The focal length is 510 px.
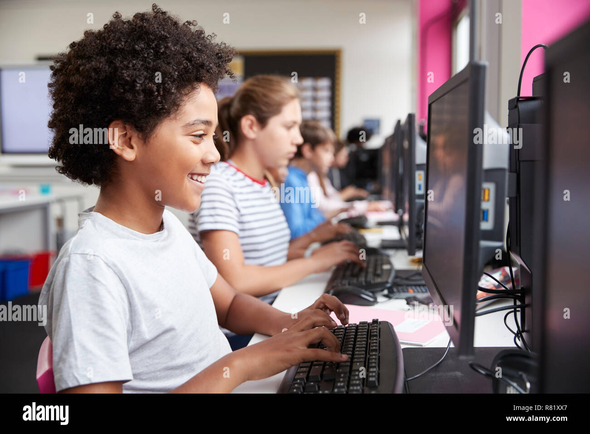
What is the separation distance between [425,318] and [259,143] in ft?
2.79

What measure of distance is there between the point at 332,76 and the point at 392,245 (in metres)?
4.72

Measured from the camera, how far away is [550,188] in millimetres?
506

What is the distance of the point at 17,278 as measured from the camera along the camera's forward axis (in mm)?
3316

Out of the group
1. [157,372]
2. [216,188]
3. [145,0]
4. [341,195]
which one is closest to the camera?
[157,372]

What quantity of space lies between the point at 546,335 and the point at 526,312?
0.44 meters

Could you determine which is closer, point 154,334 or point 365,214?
point 154,334

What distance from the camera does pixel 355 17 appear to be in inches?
249

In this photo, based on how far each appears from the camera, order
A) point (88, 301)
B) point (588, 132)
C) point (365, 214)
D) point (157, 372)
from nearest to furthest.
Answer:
point (588, 132), point (88, 301), point (157, 372), point (365, 214)

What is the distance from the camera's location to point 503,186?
27.6 inches

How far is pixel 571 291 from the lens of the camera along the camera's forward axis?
1.68 feet

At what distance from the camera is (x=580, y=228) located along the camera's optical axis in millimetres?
497

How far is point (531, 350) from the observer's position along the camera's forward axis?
758 mm

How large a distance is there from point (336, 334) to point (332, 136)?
126 inches

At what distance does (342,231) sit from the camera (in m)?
2.06

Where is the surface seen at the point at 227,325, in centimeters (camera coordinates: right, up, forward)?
(-15, -24, 112)

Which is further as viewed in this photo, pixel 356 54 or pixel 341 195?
pixel 356 54

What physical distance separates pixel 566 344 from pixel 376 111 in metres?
6.12

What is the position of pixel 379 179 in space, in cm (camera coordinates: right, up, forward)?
(66, 30, 402)

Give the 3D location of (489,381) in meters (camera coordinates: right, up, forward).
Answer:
(0.27, -0.23, 0.71)

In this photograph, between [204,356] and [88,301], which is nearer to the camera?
[88,301]

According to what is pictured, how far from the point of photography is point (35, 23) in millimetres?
6531

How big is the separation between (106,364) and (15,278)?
121 inches
